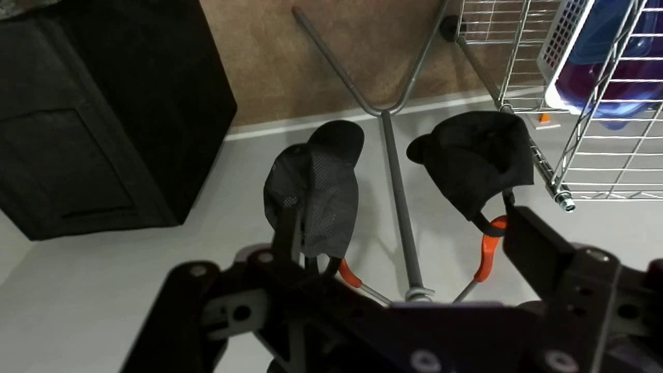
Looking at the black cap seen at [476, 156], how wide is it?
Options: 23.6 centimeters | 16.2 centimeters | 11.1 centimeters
16.2 centimeters
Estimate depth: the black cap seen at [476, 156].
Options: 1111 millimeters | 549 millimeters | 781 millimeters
549 millimeters
